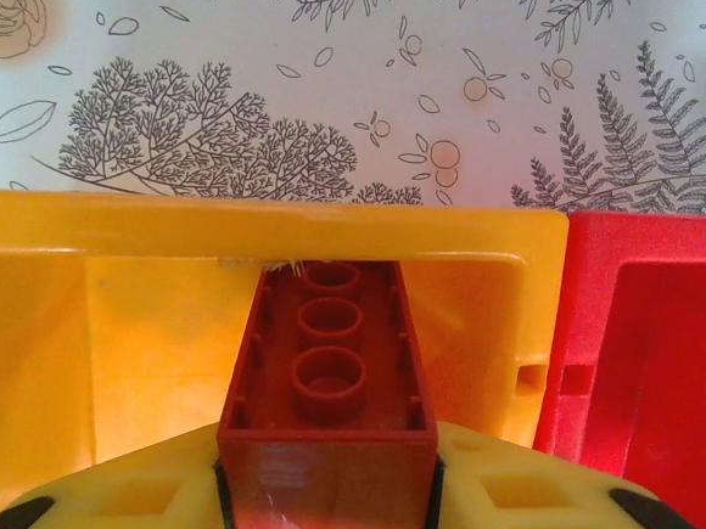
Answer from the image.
how far away is the yellow-orange bin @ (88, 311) from the camera in this shot
(in mm)
Answer: approximately 148mm
How far left or right of the fingertips is the yellow-orange bin, in mm?
Answer: 75mm to the left
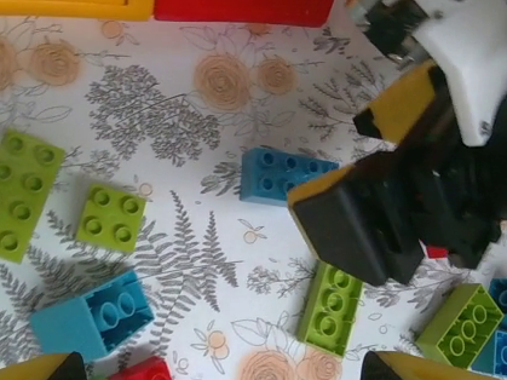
how far away is the small lime brick @ (111, 216) from the camera in this shot
(in mm)
Answer: approximately 254mm
How far left or right of the fingertips is the lime green brick @ (467, 321), in mm?
Answer: 175mm to the right
